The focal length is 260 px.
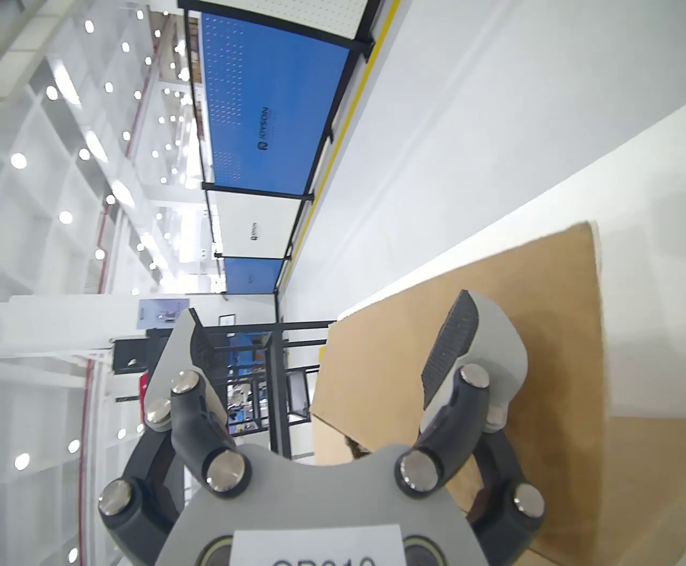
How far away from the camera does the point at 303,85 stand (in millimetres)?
1779

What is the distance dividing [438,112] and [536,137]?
53.0cm

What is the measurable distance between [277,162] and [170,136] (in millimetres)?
4103

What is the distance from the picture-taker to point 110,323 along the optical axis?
12.139ft

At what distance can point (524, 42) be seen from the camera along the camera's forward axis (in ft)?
2.41

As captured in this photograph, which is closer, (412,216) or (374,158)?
(412,216)

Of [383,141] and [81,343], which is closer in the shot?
[383,141]

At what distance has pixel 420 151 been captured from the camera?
49.53 inches

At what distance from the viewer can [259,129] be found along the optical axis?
80.30 inches

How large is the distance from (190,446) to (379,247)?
1642 mm

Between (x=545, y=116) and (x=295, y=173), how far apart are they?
2177 millimetres

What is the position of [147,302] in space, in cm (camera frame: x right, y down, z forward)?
(-277.9, 25.6, 386.0)

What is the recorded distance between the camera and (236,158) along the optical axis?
2.26 meters

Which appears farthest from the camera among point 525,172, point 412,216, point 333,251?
point 333,251

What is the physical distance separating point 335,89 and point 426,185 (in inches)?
48.88

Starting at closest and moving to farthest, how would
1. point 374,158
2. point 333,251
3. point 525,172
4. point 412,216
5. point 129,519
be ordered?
1. point 129,519
2. point 525,172
3. point 412,216
4. point 374,158
5. point 333,251

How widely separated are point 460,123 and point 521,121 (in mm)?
288

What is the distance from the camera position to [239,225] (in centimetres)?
307.9

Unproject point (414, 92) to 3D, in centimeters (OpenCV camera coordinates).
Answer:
(43.0, -100.9, 127.9)

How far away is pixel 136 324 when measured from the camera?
12.449ft

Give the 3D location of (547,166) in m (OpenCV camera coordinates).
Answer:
(0.646, -0.356, 0.718)

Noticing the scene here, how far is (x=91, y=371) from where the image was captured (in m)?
4.03

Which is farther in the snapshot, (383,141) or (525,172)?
(383,141)
